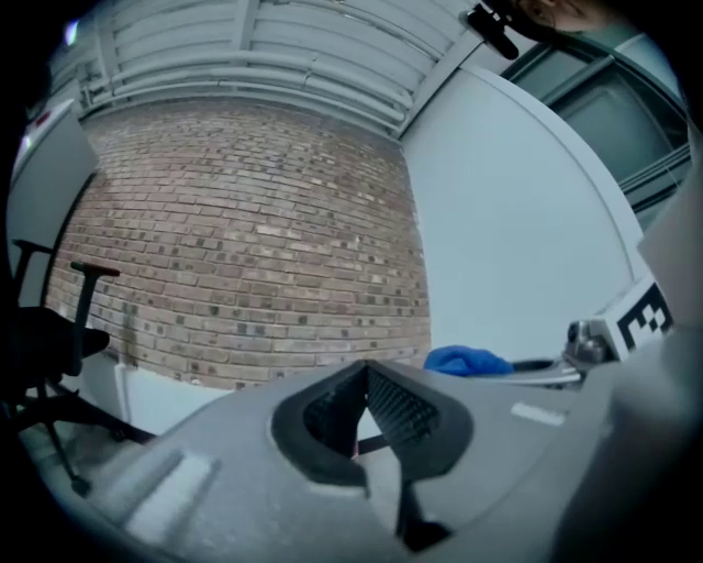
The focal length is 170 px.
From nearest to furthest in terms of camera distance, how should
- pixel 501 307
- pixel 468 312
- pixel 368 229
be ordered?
pixel 501 307
pixel 468 312
pixel 368 229

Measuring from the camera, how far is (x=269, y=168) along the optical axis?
0.766m

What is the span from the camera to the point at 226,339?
0.524 metres

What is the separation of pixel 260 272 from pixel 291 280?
13.7 centimetres

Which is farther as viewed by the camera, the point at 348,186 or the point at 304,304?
the point at 348,186

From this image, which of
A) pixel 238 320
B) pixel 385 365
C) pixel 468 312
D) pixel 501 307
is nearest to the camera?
pixel 385 365

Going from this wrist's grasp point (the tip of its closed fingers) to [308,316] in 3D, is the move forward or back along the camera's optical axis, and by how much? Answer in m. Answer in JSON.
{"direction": "forward", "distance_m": 0.575}

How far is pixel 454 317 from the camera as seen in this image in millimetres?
835

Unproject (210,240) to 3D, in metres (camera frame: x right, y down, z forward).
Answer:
(-0.641, -0.171, 0.573)

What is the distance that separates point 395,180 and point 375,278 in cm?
86.6

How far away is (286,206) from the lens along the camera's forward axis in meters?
0.761

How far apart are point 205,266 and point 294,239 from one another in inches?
16.17

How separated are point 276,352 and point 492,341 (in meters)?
0.962

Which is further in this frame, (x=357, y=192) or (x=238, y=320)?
(x=357, y=192)

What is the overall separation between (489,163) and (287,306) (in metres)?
1.306

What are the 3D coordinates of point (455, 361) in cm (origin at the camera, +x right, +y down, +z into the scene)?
(10.0, 8.4, 14.6)

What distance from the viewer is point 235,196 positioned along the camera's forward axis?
65.7 cm

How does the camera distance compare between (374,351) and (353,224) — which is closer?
(374,351)

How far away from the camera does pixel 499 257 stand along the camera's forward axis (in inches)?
25.86

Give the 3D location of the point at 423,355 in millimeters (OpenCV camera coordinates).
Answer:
(385, 446, 881)

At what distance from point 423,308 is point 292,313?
739mm

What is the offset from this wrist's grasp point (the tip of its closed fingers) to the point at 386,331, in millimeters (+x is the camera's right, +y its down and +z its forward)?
(139, 214, 711)

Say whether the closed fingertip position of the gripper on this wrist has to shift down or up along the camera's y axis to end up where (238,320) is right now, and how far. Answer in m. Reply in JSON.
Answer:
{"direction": "down", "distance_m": 0.108}

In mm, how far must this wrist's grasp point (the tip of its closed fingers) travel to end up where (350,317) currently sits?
667

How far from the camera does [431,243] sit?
1.048 meters

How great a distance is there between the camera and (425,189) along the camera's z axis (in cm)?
112.5

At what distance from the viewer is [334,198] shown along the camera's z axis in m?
0.895
